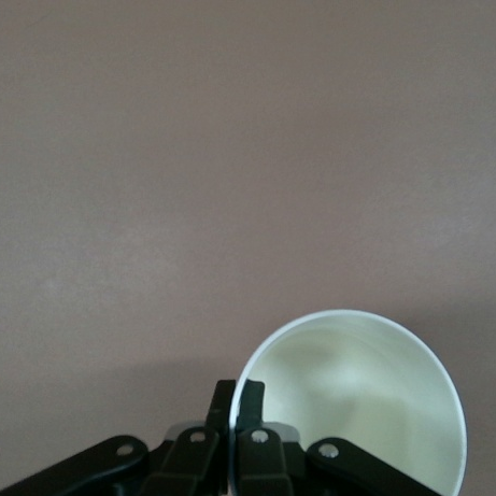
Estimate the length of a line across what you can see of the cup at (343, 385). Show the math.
Real span: about 7.9 cm
Edge pixels: (250, 357), (465, 423)
Span in the image = sqrt((465 - 250)^2 + (423 - 357)^2) = 225 px
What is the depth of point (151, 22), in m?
0.324
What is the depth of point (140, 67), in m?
0.320
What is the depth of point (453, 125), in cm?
32.7
